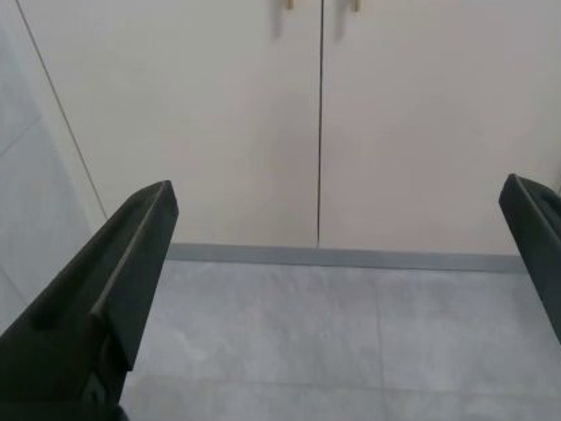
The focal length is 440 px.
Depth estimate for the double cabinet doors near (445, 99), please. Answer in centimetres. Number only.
65
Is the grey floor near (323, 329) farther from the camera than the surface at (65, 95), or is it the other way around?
grey floor near (323, 329)
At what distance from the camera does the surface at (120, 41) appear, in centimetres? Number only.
64
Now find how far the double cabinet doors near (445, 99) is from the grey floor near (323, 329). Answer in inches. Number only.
20
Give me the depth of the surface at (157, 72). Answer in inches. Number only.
26
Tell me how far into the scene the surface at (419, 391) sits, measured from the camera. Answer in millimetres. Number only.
793
